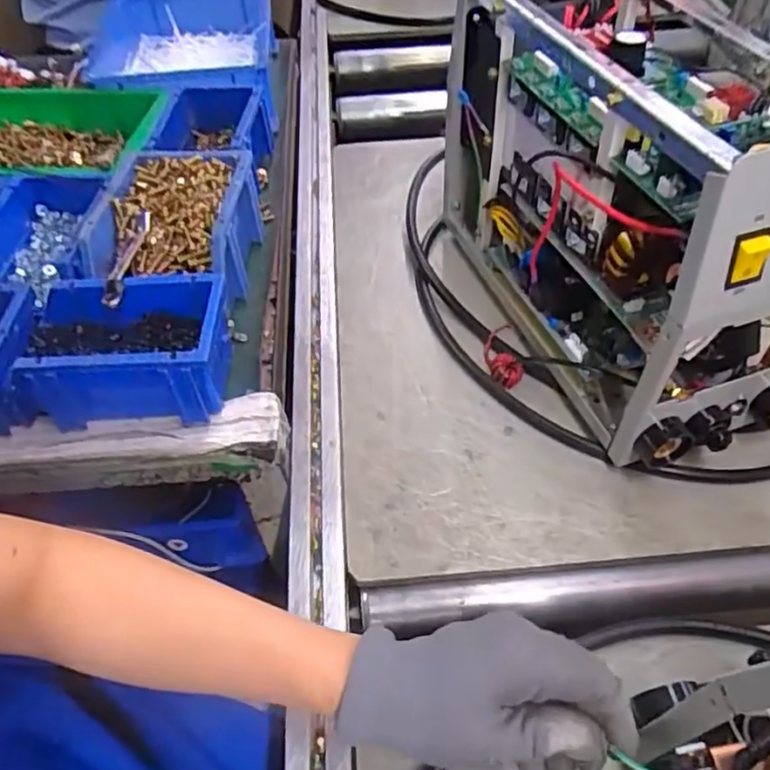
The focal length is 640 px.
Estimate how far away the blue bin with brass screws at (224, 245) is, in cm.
57.6
